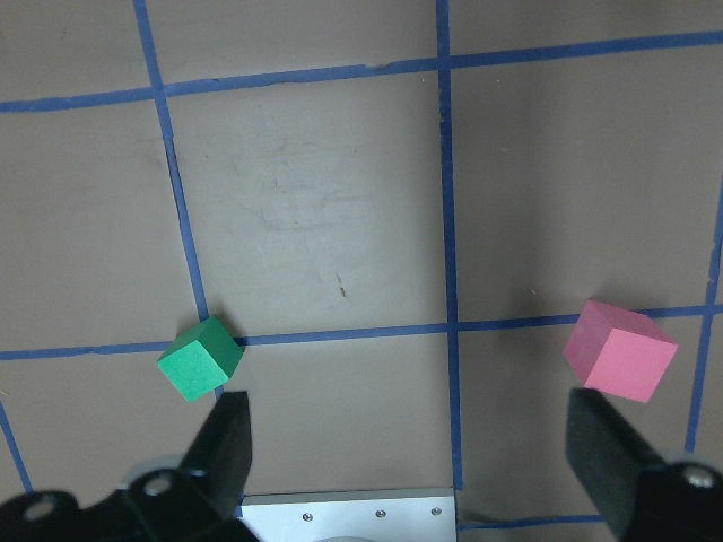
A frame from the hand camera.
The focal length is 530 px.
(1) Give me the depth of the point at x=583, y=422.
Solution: About 0.133 m.
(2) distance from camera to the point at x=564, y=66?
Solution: About 0.425 m.
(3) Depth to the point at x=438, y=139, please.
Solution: About 0.448 m.
